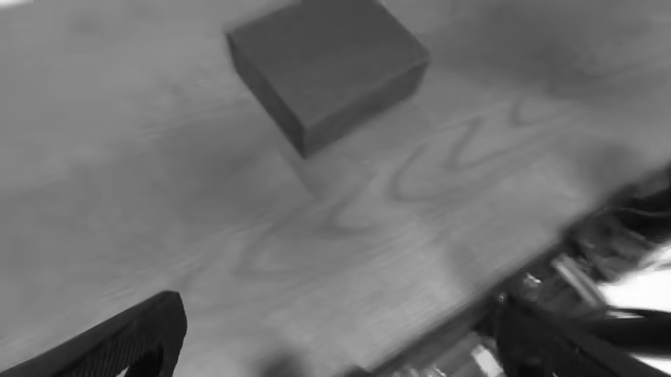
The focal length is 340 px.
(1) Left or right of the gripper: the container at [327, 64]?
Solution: left
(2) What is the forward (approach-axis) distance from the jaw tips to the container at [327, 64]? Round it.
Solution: 37 cm
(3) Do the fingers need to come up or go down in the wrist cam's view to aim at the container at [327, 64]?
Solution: up
